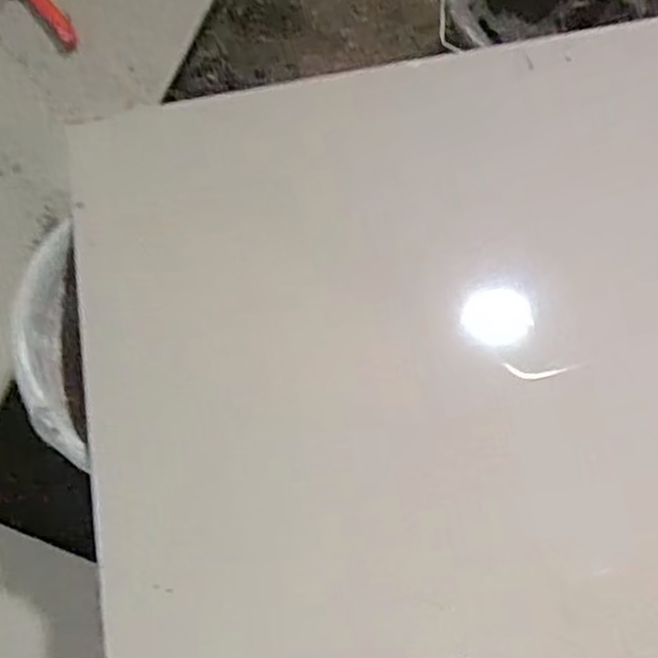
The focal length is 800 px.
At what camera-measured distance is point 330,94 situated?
2.167 ft

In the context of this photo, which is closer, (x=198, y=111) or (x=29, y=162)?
(x=198, y=111)

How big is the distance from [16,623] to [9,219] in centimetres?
34.4

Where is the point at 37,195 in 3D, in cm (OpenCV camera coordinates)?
(-26.2, -11.9, 71.5)

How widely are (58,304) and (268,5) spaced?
429 millimetres

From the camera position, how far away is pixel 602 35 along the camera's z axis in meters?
0.68

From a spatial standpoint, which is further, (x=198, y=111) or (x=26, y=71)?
(x=26, y=71)

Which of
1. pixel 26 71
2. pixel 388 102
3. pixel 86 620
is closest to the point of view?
pixel 86 620

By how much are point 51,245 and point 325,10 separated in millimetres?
427

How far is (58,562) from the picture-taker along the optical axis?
0.62 m

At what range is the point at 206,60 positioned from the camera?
802 millimetres

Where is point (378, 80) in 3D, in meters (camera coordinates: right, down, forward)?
(0.040, -0.202, 0.661)

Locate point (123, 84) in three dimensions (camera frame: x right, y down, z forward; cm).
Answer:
(-19.3, -22.9, 75.4)

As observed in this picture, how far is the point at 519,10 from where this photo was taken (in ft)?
2.63

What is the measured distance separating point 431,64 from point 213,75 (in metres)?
0.25

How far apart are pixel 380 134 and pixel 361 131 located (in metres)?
0.02

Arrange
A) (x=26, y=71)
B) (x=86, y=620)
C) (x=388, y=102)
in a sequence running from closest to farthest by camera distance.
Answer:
1. (x=86, y=620)
2. (x=388, y=102)
3. (x=26, y=71)

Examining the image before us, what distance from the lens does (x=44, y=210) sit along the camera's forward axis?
71.2 centimetres

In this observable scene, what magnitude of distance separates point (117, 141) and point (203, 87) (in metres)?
0.20

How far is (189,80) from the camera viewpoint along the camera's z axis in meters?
0.79

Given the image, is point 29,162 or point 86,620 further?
point 29,162

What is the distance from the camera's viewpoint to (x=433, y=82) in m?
0.67

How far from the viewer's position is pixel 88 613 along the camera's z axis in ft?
2.01
